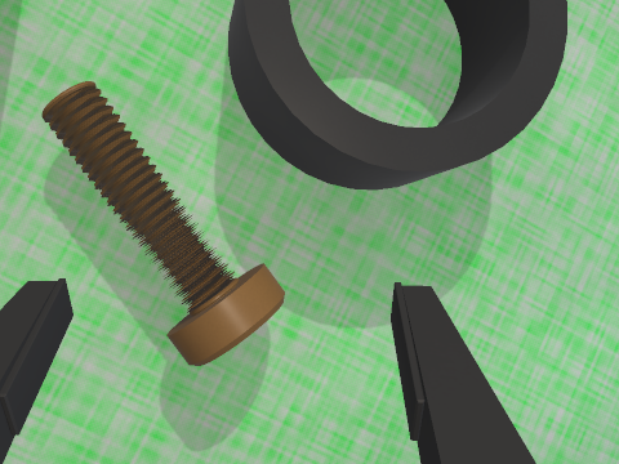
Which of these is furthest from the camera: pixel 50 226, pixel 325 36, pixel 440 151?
pixel 325 36

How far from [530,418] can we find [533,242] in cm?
6.6

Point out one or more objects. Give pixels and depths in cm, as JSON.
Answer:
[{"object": "bolt", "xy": [163, 228], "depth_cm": 20.1}]

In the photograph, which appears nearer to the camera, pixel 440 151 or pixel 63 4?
pixel 440 151

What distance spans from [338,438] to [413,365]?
6.49 inches

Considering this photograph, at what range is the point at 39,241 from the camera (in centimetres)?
21.8

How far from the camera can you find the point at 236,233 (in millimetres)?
232

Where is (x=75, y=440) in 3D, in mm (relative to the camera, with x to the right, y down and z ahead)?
(-77, 69, 217)

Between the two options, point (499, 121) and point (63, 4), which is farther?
point (63, 4)

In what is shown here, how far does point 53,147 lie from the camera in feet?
0.72

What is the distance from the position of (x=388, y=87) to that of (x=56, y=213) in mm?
126

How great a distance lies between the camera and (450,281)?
248 millimetres

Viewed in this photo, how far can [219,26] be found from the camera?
0.23 meters

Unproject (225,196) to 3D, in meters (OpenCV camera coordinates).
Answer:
(-0.030, -0.012, 0.232)

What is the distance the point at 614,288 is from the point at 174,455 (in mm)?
178

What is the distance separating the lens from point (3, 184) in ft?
0.71

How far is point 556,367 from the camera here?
0.26 meters

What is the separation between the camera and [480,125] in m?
0.20
